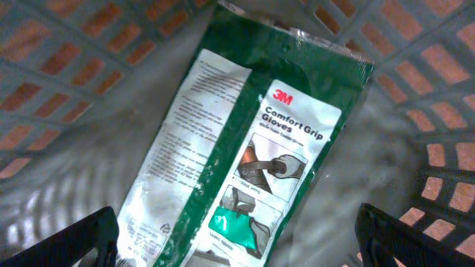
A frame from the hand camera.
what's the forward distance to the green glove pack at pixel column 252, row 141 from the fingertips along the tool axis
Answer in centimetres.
10.6 centimetres
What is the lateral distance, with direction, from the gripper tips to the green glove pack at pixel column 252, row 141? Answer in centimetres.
1.3 centimetres right
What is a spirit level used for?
It's used to check whether a surface is perfectly horizontal or vertical.
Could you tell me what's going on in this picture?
A green and white package of 3M Comfort Grip Gloves lies at the bottom of a dark basket with holes in its sides, with dark gripper tips showing at the lower edges.
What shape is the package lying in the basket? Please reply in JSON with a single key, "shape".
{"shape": "rectangular"}
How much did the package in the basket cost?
I can't tell its price from the photo.
